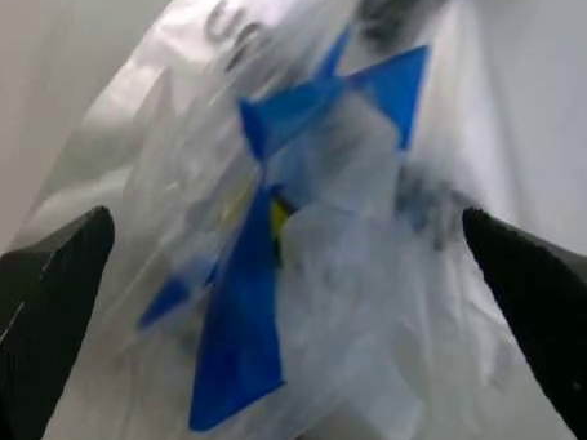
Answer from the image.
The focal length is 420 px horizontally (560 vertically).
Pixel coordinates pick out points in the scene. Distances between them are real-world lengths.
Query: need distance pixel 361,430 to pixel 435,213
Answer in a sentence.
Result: The actual distance between pixel 361,430 and pixel 435,213 is close to 4.2 in.
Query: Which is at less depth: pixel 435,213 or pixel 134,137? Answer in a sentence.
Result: Between pixel 435,213 and pixel 134,137, the one more in the foreground is pixel 435,213.
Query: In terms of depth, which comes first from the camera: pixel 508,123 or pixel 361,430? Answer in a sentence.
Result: Pixel 508,123 and pixel 361,430 differ in depth, and the closer of them is pixel 361,430.
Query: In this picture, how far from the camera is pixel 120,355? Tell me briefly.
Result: The camera sees pixel 120,355 at a depth of 13.0 in.
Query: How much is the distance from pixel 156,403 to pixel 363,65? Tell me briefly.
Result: Straight-line distance, pixel 156,403 to pixel 363,65: 10.1 in.
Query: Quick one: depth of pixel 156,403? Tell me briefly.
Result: Measured from the camera, pixel 156,403 is 12.9 in away.
